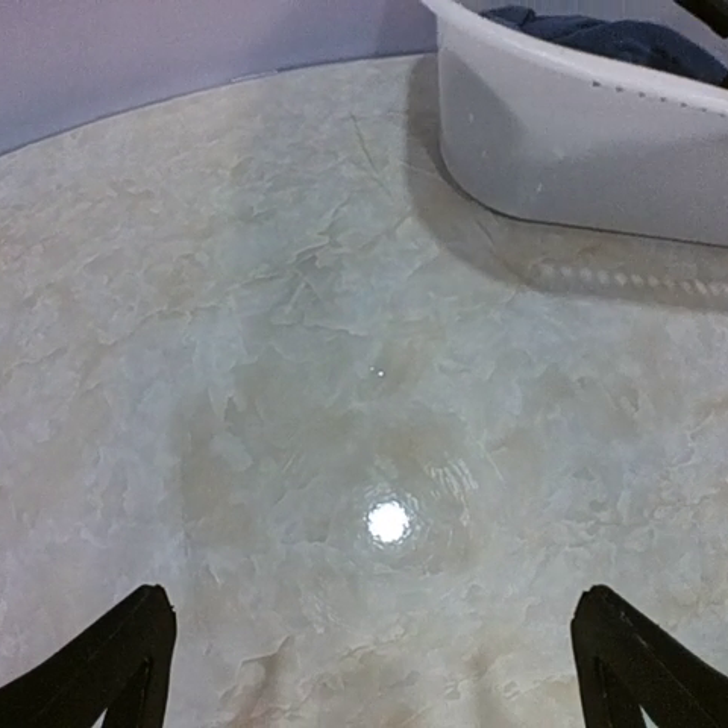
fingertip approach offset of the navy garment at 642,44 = 34.1 cm
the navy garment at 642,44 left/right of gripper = Right
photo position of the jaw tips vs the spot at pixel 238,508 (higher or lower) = Lower
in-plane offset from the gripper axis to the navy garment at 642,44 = 21.8 cm to the right, 17.9 cm up
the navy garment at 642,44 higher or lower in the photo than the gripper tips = Higher
